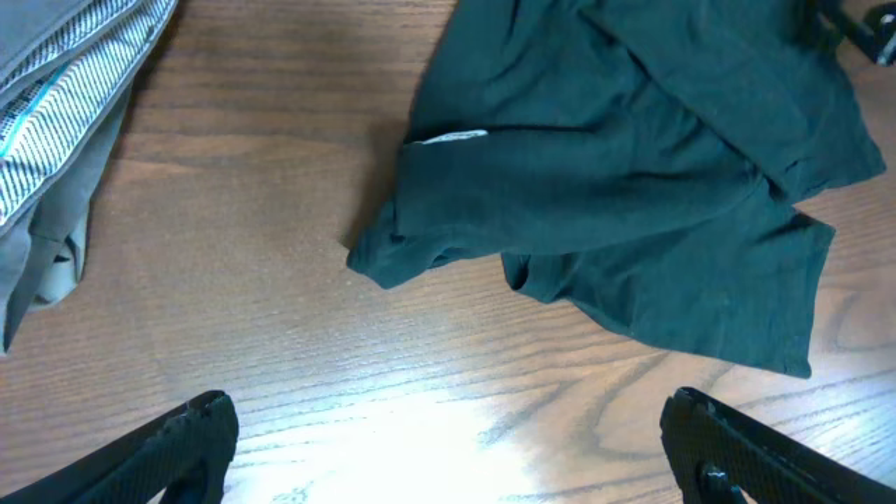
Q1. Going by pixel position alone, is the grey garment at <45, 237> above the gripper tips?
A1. yes

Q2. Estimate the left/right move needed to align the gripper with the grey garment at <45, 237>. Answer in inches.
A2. 7.3 inches left

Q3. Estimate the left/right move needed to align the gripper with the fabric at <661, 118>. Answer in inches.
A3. 6.3 inches right

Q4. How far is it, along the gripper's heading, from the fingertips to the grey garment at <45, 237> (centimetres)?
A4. 11.7 centimetres

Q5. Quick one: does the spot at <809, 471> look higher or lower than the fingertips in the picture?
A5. lower

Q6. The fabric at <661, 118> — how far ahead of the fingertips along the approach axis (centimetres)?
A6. 28.6 centimetres

